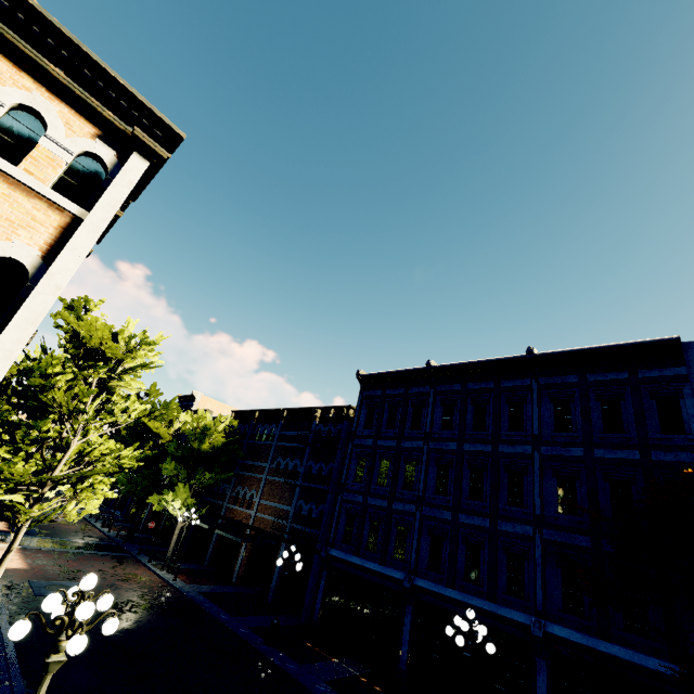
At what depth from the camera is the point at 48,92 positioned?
6.04 m

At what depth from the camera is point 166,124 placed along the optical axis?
23.5ft

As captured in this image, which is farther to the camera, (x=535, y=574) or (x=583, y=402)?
(x=583, y=402)

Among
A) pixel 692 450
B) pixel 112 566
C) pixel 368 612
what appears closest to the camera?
pixel 692 450

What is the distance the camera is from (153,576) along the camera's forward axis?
20500 mm

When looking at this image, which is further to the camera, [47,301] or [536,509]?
[536,509]

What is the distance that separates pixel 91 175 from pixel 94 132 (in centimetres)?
79

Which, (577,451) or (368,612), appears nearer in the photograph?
(577,451)

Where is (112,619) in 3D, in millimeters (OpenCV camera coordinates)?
(-3996, 4642, 5906)

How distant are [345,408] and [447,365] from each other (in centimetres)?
841

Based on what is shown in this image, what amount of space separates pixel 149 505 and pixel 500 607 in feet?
114

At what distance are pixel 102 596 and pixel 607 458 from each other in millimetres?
14916

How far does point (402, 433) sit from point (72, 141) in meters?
16.8

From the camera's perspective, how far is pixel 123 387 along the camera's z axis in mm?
14883

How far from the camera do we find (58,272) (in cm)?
566

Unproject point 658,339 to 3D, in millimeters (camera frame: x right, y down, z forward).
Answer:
(11202, -253, 12469)

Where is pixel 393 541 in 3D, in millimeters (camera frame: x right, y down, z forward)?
(2160, 9124, 16266)

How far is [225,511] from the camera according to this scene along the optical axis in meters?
27.1

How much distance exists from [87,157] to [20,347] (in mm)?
3779

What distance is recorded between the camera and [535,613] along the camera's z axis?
38.5ft

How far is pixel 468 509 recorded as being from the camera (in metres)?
14.6

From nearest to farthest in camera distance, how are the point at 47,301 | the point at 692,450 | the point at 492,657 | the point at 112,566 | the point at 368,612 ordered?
the point at 47,301
the point at 692,450
the point at 492,657
the point at 368,612
the point at 112,566

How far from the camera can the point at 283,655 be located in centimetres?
1381
